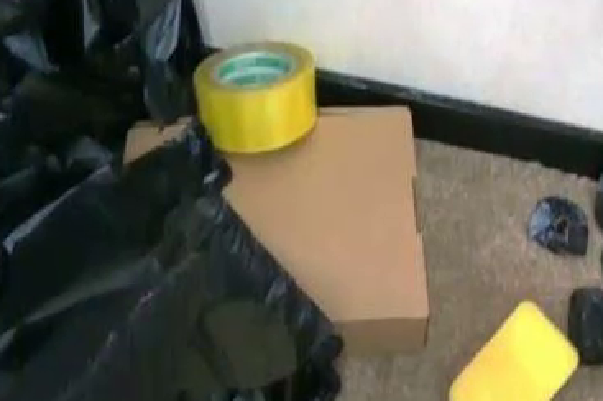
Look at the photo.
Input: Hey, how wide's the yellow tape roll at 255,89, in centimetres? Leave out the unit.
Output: 11.2
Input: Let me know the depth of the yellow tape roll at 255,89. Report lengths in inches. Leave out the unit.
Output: 19.4
